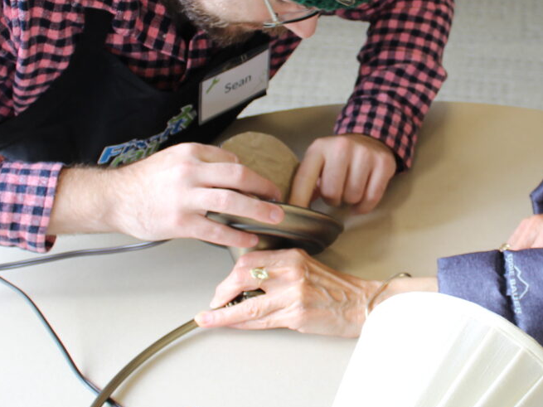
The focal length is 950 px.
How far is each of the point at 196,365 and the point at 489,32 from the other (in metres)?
2.31

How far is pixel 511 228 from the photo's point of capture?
3.69ft

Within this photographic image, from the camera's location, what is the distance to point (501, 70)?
9.34ft

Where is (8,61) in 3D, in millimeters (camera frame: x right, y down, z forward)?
(-284, -157, 1104)

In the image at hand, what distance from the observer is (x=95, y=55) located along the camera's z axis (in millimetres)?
1155

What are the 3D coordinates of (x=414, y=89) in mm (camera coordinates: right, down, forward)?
(193, -156, 1282)

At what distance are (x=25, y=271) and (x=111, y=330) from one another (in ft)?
0.46

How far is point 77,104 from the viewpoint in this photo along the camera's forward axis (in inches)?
46.9

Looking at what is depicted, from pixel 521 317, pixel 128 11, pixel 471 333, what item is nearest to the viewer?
pixel 471 333

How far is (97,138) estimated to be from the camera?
123 centimetres

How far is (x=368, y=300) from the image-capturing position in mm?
1008

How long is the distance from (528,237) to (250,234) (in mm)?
316

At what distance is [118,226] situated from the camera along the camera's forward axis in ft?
3.52

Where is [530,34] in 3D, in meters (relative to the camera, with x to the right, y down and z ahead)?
(0.85, -0.55, 3.02)

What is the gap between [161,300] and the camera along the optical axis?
1.05 meters

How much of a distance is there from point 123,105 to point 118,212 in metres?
0.19

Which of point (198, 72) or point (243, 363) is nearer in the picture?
point (243, 363)

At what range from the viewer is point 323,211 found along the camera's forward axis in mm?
1178

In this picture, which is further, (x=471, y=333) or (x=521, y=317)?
(x=521, y=317)

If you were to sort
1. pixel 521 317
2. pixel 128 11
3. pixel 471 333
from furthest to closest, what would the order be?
pixel 128 11 → pixel 521 317 → pixel 471 333

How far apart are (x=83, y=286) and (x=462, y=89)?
189 cm

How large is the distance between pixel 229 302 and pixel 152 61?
35 cm

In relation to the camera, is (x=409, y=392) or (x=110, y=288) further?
(x=110, y=288)
